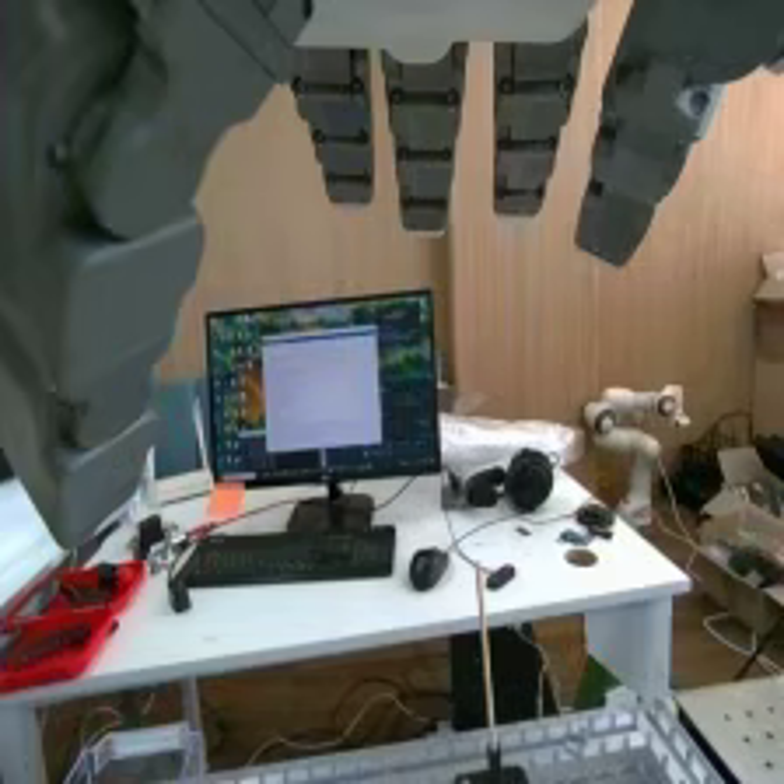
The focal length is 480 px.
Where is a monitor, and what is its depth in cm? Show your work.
Position in the image: (323, 390)
Endpoints: (212, 417), (436, 405)
Span in pixels = √((436 − 212)² + (417 − 405)²) = 224 px
True span ≈ 52.5 cm
Depth = focal length × true span / span in pixels = 480 × 52.5 / 224 = 112.5 cm
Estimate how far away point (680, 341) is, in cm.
292.1
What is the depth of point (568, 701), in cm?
161.5
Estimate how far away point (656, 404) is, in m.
2.576
